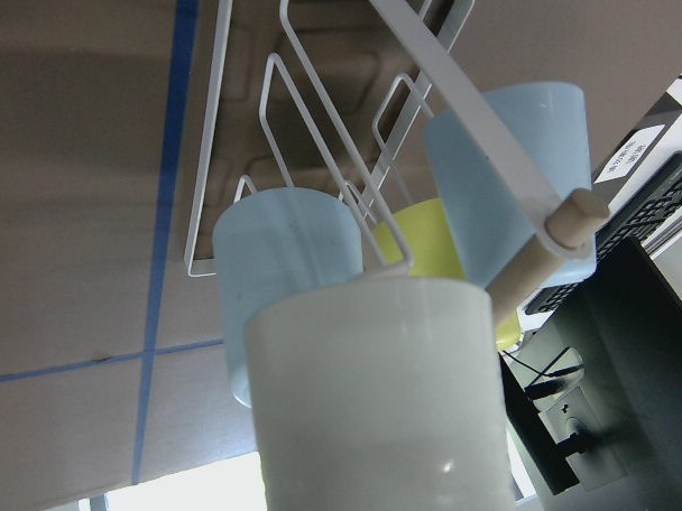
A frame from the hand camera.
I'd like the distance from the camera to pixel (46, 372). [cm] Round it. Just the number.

44

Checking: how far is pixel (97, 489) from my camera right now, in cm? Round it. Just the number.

72

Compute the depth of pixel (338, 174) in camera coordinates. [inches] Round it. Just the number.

8

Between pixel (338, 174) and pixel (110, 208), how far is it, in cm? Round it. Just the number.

17

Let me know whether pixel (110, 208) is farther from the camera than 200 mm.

Yes.

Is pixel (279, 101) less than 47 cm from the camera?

Yes.

